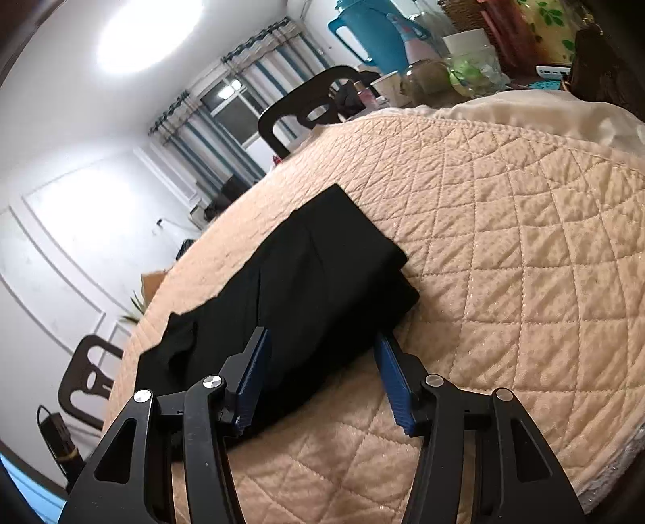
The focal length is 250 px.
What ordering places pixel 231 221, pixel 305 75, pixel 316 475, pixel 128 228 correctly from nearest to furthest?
pixel 316 475, pixel 231 221, pixel 128 228, pixel 305 75

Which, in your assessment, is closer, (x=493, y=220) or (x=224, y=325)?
(x=493, y=220)

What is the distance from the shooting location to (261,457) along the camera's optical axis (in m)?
0.114

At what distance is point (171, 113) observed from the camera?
10.320 feet

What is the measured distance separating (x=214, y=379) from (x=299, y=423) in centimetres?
6.9

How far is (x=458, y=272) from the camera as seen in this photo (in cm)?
12.0

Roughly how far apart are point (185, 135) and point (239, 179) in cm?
138.2

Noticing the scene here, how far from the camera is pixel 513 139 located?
0.132 m

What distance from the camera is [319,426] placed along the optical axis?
0.365 ft

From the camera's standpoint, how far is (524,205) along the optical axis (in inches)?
4.35

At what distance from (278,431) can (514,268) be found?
15.6 centimetres

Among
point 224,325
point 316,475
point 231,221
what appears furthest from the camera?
point 231,221

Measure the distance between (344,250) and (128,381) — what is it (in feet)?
1.828

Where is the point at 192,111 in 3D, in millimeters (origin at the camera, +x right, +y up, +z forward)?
(-2220, 2745, 3239)

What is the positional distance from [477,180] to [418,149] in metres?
0.110

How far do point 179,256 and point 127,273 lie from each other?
2.138 ft

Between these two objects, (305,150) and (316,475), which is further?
(305,150)

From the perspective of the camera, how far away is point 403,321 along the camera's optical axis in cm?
12.5

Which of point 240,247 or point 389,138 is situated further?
point 240,247

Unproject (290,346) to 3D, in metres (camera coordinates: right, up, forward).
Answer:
(-0.017, -0.044, 0.137)

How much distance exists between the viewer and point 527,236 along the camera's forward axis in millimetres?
99

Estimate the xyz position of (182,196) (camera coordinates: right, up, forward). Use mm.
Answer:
(-2175, 1158, 3375)

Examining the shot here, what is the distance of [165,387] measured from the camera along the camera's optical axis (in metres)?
0.219
